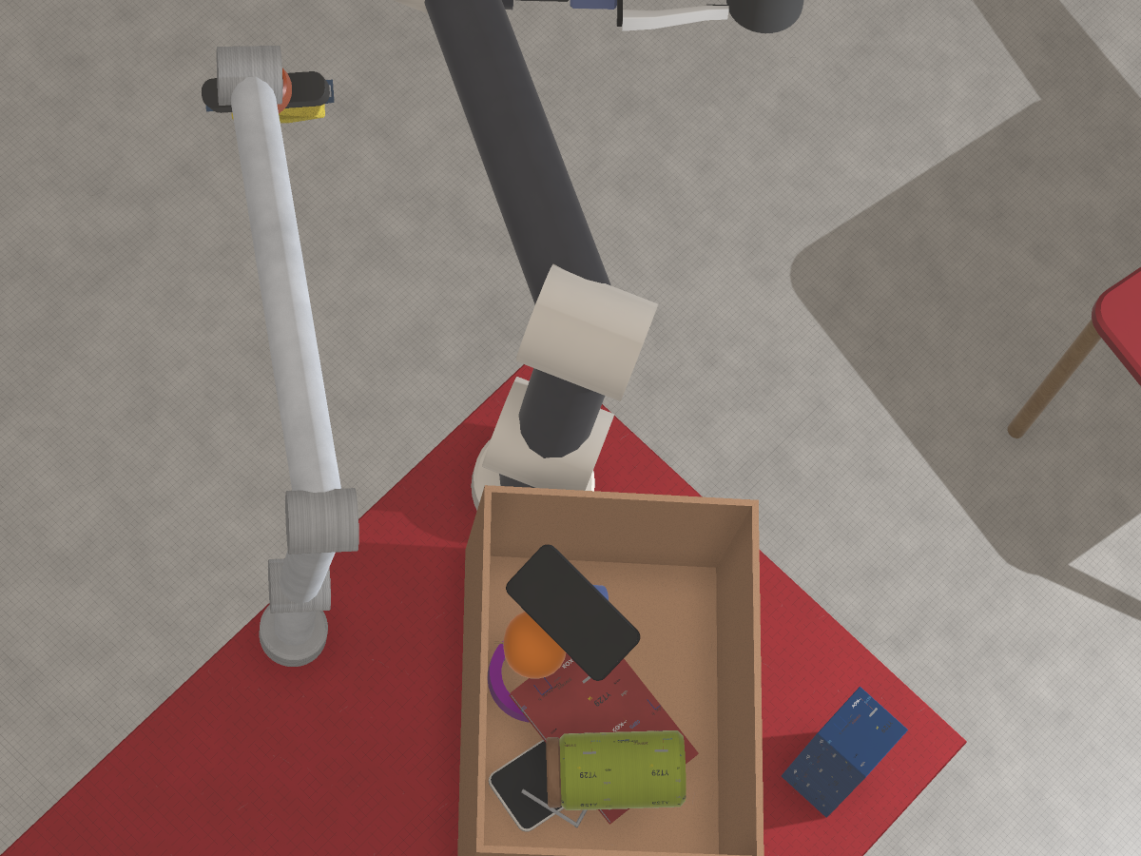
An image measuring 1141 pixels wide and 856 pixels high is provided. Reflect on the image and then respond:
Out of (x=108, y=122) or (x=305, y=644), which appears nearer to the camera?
(x=305, y=644)

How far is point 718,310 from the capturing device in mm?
4256

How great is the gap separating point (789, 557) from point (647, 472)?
951mm

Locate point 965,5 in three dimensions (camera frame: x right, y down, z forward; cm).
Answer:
(65.2, -69.7, 451.3)

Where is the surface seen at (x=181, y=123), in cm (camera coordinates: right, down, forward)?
(-60.5, -47.3, 425.0)

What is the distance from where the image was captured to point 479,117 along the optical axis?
2926mm

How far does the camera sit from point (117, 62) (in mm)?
4273

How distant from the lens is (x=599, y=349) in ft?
9.11

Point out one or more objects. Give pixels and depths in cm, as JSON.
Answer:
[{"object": "box", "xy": [843, 751], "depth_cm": 292.1}, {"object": "jar", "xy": [616, 770], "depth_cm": 295.0}]

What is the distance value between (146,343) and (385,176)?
1.520 ft

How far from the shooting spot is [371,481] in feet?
13.39

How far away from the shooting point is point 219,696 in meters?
3.05

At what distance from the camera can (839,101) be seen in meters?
4.42

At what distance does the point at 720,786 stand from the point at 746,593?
9.53 inches

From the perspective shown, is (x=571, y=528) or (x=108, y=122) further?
(x=108, y=122)

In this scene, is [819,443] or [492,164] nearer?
[492,164]

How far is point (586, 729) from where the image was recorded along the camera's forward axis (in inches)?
119.74

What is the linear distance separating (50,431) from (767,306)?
1116mm
